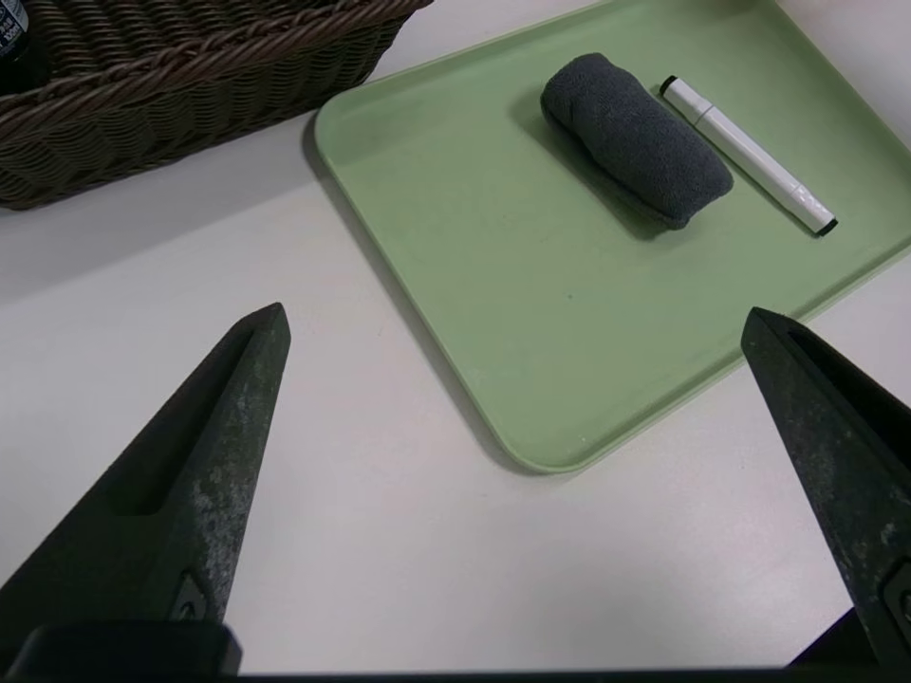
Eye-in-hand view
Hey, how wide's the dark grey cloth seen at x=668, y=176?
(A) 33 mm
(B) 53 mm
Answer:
(B)
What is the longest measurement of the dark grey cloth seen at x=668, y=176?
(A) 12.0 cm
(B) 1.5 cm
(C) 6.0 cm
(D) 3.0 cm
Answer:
(A)
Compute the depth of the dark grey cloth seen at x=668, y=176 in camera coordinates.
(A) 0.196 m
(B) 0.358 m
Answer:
(B)
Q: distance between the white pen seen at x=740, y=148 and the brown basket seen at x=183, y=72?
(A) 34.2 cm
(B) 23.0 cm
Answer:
(A)
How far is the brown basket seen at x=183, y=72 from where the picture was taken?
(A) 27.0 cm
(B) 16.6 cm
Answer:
(A)
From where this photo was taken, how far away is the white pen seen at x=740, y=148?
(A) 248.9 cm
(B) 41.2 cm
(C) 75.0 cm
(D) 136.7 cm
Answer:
(B)
